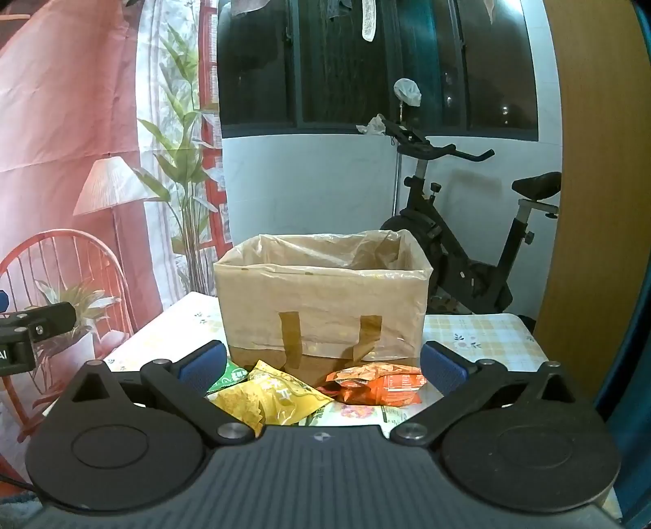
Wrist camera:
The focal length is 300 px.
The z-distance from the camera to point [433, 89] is 161 centimetres.
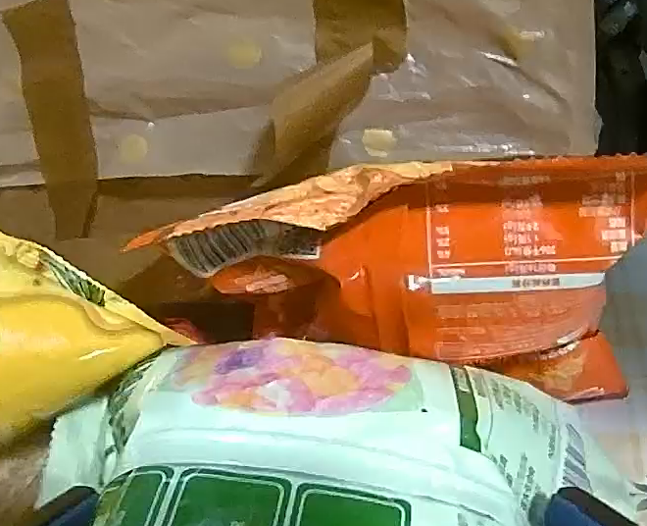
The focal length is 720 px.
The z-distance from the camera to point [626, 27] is 116 centimetres.
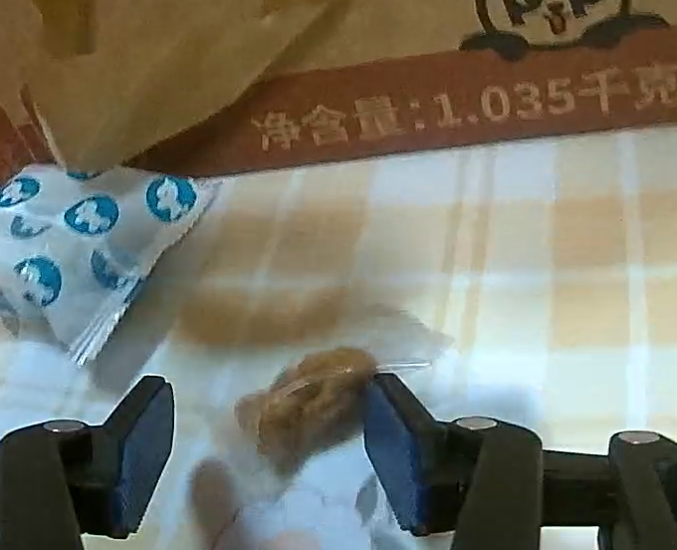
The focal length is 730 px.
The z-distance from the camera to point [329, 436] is 17 centimetres.
